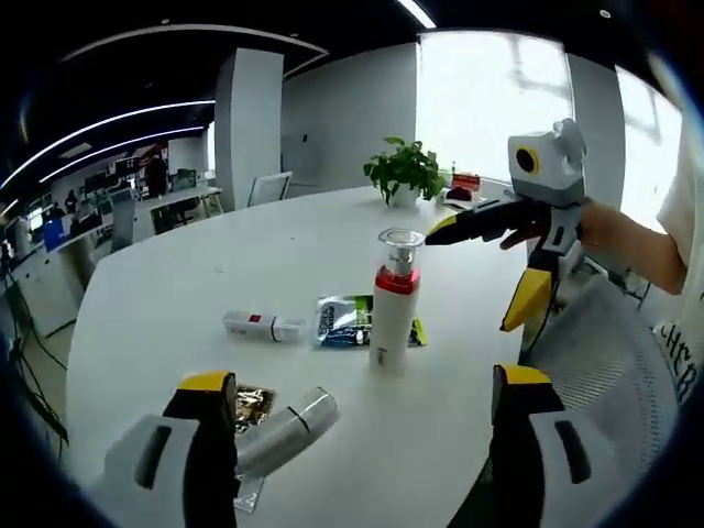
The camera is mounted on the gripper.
**Pixel 198,264 from pixel 367,134, distance (cm)? No need to be exact. Write numbers in words.**
two hundred sixty-six centimetres

**Say the depth of pixel 198,264. Report lengths in cm. No need to be exact. Write numbers in words.**
fifty centimetres

**Along the viewing direction, how far away is pixel 468,178 (cm)? No need to be exact. Write numbers in words.**
one hundred fifty-one centimetres

**Given pixel 263,164 and pixel 430,100, return the one farther from the camera.**
pixel 263,164

**whats closer to the camera pixel 472,94 or pixel 419,301**
pixel 419,301

